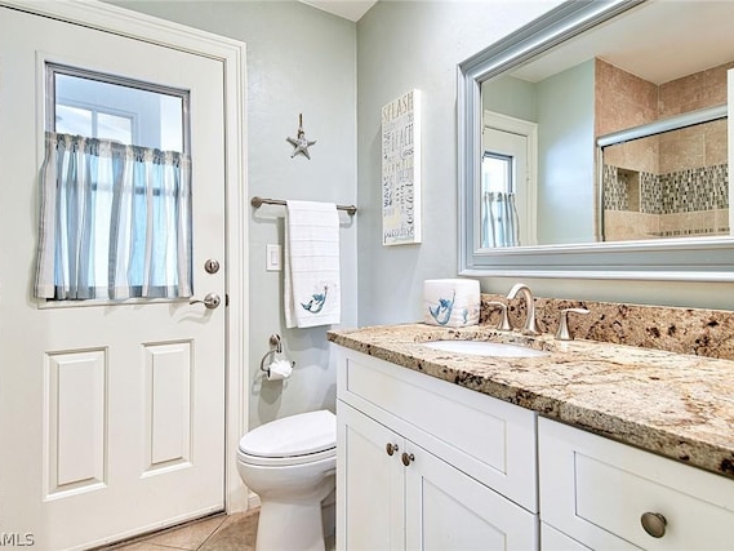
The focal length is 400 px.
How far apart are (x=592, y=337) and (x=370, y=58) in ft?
5.45

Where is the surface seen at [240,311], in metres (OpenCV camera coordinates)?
(-0.57, 0.16, 1.79)

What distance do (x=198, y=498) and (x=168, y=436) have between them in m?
0.31

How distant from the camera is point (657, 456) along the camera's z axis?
51cm

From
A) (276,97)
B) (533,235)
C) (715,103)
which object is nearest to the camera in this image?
(715,103)

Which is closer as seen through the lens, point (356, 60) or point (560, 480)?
point (560, 480)

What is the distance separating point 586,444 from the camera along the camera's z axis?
58cm

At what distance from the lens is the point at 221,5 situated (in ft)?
5.78

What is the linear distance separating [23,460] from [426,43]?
2200 millimetres

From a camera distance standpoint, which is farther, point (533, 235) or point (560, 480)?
point (533, 235)

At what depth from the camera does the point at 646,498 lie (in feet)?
1.72

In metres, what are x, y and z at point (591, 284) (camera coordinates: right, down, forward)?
(0.62, 0.03, 1.13)

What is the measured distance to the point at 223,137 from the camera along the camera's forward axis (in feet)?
5.78

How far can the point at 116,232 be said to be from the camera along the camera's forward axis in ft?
4.97

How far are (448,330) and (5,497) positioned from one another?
5.39ft

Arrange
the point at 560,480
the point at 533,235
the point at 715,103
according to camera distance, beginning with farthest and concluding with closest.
the point at 533,235, the point at 715,103, the point at 560,480

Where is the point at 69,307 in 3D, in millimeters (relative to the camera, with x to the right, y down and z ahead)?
(-1114, 121, 1466)

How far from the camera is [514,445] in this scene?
0.69 metres

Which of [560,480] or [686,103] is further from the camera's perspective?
[686,103]

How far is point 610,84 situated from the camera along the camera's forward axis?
111 centimetres

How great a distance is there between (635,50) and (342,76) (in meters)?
1.41

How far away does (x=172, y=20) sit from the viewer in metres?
1.65

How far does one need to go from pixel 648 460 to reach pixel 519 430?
19 centimetres
